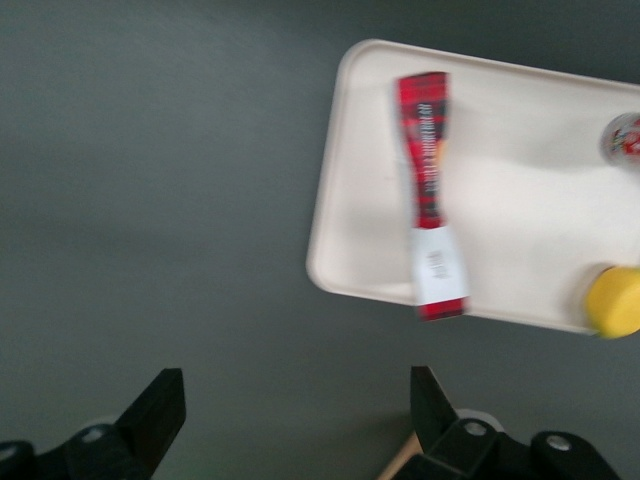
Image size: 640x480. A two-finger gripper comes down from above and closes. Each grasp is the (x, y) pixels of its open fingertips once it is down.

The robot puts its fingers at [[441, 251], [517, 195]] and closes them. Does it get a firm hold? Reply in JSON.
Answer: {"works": false, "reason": "finger_hits_object"}

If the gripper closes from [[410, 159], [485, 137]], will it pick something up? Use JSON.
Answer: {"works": false, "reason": "finger_hits_object"}

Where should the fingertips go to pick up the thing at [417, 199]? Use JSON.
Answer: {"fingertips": [[396, 205], [445, 197]]}

